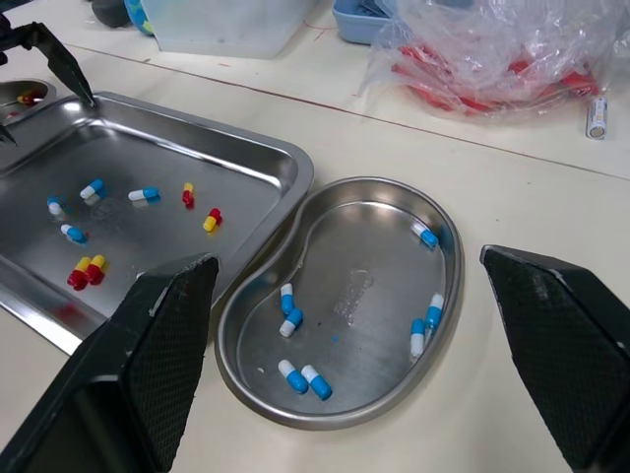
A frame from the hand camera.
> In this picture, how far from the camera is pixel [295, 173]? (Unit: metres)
Approximately 0.300 metres.
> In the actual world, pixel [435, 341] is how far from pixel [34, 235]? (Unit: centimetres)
Estimated: 30.6 centimetres.
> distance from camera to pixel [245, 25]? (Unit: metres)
That's 0.448 metres.
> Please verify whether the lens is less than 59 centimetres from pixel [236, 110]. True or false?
true
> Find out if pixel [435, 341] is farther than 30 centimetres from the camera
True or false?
false
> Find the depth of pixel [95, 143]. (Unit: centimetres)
Estimated at 38.2 centimetres.
